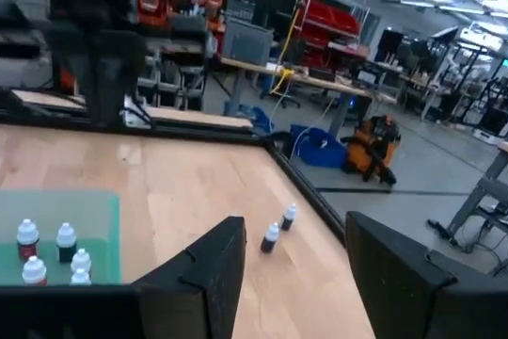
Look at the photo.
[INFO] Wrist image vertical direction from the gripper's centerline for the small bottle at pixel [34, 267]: down
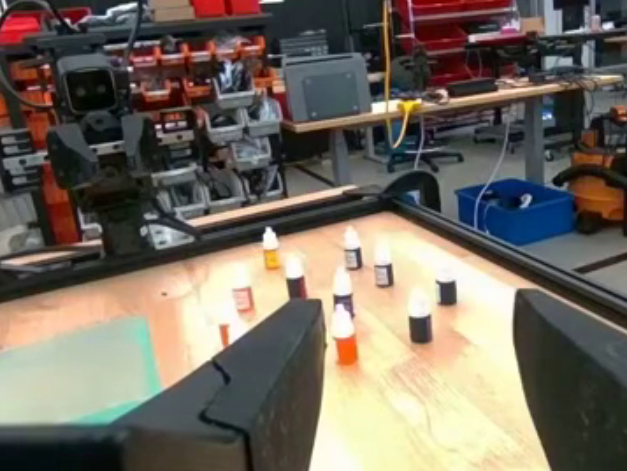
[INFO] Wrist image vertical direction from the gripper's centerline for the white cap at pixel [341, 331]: down
